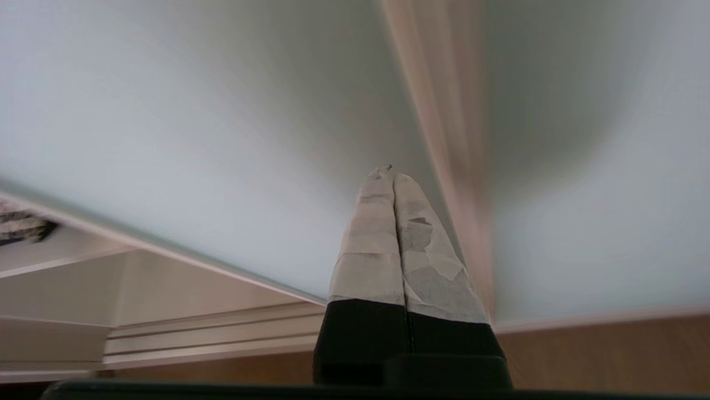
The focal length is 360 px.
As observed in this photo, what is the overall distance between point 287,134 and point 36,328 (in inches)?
41.80

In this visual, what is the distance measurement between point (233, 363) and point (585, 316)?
841 mm

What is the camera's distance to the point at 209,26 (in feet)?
0.436

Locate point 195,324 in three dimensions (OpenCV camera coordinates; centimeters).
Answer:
(-43.1, 33.3, 95.2)

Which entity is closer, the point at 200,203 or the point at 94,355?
the point at 200,203

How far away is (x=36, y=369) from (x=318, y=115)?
43.28 inches

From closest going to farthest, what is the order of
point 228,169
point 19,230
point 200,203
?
point 228,169 → point 200,203 → point 19,230

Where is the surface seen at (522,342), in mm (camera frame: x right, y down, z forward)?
(359, 307, 764)

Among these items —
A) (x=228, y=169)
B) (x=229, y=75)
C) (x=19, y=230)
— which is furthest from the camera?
(x=19, y=230)

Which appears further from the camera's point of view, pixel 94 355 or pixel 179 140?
pixel 94 355

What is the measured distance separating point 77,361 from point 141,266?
284mm

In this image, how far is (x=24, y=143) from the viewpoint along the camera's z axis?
0.193 m

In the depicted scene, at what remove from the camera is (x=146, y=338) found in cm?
97.9

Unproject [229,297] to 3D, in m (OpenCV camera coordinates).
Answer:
(-0.337, 0.259, 0.945)

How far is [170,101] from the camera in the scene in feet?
0.521

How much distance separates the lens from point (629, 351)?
699mm

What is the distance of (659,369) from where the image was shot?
67.4 cm

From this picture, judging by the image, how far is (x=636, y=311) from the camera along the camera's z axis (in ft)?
2.112

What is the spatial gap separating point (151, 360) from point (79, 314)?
22.4cm

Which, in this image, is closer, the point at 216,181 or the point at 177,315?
the point at 216,181

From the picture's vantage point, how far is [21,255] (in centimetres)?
51.8

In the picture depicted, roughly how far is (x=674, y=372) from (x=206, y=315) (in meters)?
1.044

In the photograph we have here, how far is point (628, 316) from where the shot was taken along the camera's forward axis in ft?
2.268
